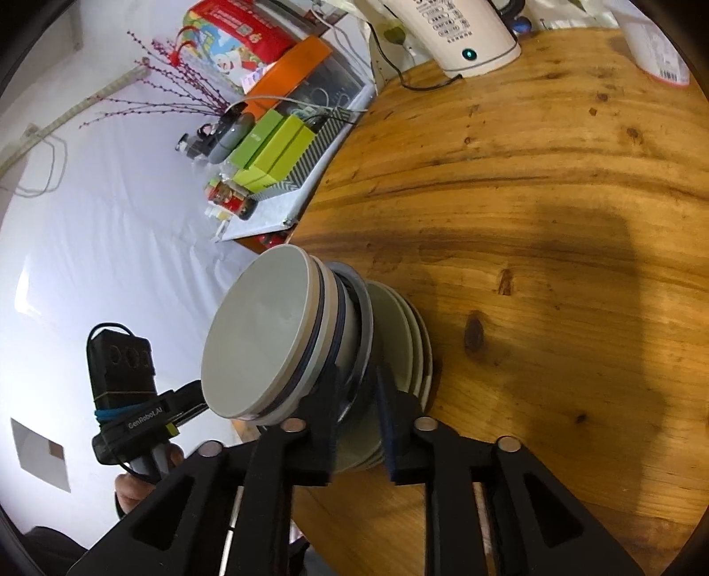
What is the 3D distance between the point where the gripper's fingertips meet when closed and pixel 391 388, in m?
0.035

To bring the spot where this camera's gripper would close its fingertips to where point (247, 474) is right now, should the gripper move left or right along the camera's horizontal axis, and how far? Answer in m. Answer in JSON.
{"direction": "left", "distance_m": 0.029}

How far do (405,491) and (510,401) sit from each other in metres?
0.088

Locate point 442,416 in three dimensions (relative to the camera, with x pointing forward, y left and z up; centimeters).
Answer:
(15.0, -5.4, -7.1)

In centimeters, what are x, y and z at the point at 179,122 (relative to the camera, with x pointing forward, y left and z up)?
(77.5, 72.3, 73.8)

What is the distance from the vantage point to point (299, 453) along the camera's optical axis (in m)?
0.071

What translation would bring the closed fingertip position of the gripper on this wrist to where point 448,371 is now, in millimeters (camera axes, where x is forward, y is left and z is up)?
(31, -59, -8)

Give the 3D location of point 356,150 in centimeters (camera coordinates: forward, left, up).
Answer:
(39.2, -0.5, 24.3)

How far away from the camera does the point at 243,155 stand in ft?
1.598

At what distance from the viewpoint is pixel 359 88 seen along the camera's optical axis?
574 millimetres

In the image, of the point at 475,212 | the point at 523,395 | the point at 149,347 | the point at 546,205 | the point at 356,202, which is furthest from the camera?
the point at 356,202

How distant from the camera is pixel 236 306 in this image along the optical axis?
7.39 inches

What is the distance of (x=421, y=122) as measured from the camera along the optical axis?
298mm

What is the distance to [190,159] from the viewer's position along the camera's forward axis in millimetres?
869

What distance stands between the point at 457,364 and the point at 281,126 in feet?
1.878

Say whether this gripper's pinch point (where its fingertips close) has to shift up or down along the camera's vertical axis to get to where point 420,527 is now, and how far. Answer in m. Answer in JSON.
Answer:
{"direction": "down", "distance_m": 0.105}

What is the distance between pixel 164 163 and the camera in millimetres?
806

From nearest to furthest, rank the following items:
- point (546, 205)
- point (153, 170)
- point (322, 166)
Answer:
point (546, 205), point (322, 166), point (153, 170)

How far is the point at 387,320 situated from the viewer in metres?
0.170

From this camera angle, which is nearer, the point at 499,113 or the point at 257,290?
the point at 257,290

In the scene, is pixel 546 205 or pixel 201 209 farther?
pixel 201 209

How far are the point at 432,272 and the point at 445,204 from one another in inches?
2.61

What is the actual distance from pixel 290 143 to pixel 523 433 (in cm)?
60.0

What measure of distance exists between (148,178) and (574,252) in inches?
49.42

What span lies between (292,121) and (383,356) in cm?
54.3

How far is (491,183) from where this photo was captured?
0.189 m
